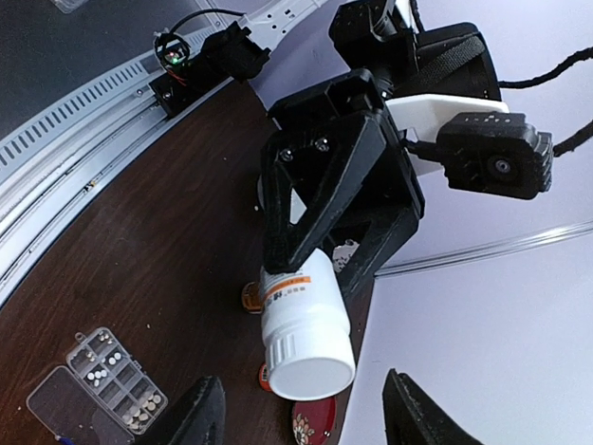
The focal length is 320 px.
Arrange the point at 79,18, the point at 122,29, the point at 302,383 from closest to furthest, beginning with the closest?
1. the point at 302,383
2. the point at 79,18
3. the point at 122,29

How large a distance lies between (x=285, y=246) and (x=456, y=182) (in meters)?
0.09

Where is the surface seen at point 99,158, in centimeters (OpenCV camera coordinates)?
(-24.9, -8.0, 34.9)

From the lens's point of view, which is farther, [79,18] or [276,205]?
[79,18]

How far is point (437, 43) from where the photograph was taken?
0.19m

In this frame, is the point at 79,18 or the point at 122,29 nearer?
the point at 79,18

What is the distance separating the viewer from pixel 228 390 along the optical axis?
436 millimetres

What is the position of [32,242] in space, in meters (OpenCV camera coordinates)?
(-0.282, 0.022, 0.264)

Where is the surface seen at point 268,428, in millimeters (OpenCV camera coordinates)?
(-49, 354, 476)

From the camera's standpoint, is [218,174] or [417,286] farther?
[417,286]

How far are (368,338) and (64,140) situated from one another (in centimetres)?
84.5

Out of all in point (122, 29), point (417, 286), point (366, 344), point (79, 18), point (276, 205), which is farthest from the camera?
point (417, 286)

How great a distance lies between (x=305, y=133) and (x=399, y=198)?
64 millimetres

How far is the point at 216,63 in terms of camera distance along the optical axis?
428 mm

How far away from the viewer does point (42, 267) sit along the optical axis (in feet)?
0.88

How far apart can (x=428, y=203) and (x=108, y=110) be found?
2.485 feet

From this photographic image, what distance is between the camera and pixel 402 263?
979mm

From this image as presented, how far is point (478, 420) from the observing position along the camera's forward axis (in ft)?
1.73

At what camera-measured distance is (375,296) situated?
960mm

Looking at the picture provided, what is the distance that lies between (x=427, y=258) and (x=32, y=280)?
96.5 cm

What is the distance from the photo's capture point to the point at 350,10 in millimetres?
247

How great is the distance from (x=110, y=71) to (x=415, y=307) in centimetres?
89.6

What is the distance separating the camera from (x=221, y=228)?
0.51 metres
